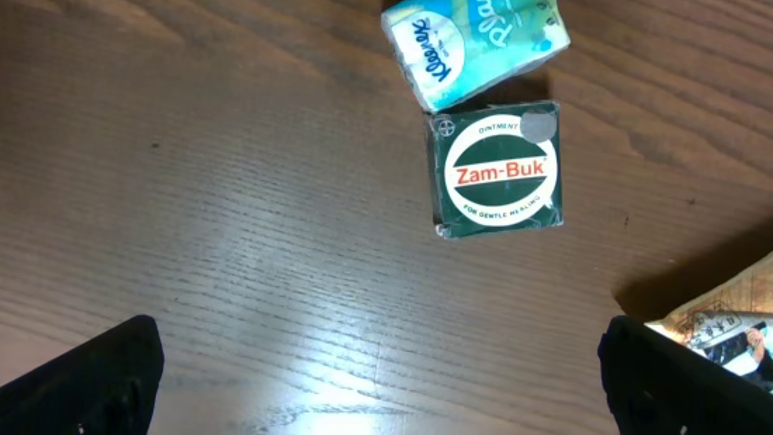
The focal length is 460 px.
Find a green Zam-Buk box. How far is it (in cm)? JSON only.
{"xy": [494, 155], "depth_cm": 22.3}
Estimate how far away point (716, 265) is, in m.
0.27
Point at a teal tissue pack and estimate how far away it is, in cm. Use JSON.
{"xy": [475, 31], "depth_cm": 20.2}
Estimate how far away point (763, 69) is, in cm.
24.3
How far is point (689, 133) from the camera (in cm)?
24.8
